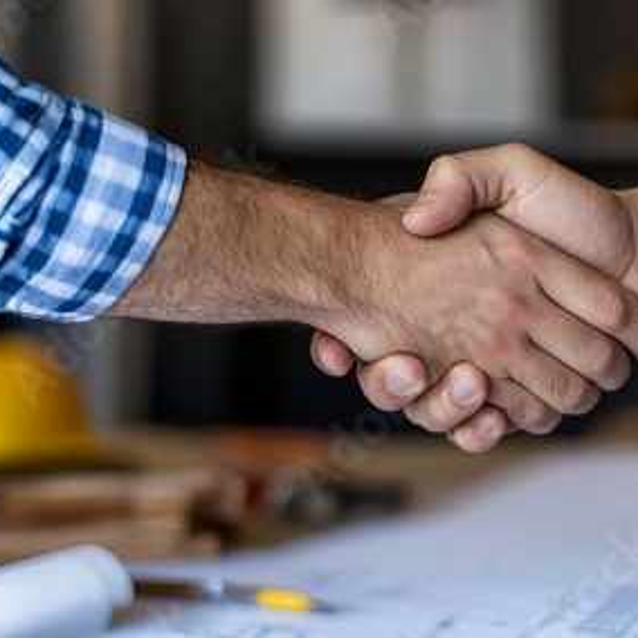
[request] How much farther into the scene does point (x=558, y=392) lie than point (x=48, y=293) (meters)? No need to be exact.
[reply] 0.3
[request] Please compute the straight-line distance between the tool on table near (x=230, y=594) and point (x=558, y=392). (in meters) No need to be exact.
[reply] 0.4
[request] In this picture, how far from the camera is point (x=353, y=239) (meters)? No need to be exact.
[reply] 1.8
[request] please estimate depth for the tool on table near (x=230, y=594)
(in meters) No need to be exact.
[reply] 1.6
[request] please estimate depth for point (x=165, y=230)
(in meters) No need to be exact.
[reply] 1.6
